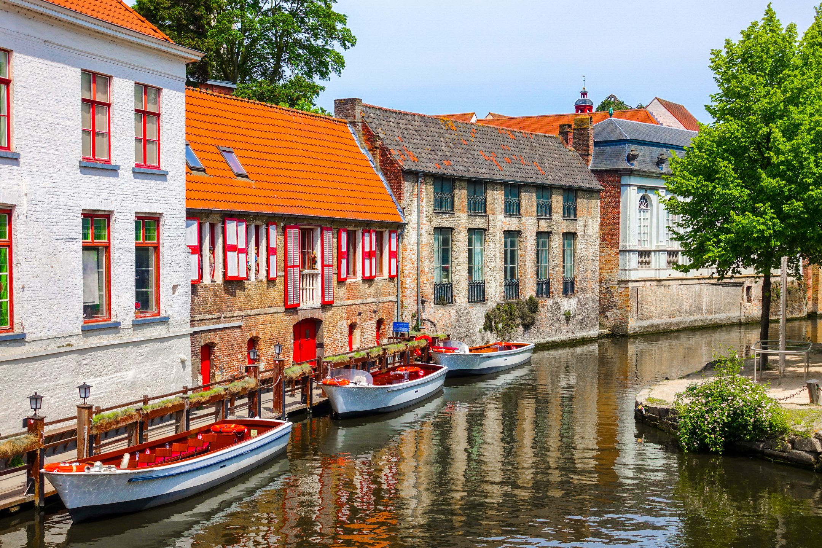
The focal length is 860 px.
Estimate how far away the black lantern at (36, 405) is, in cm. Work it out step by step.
Opposite edges: (33, 392), (37, 415)
True size ≈ 35.3 cm
Size in pixels = √((37 - 33)² + (415 - 392)²) = 23 px
Distance = focal length × true size / size in pixels = 860 × 35.3 / 23 = 1319.9 cm
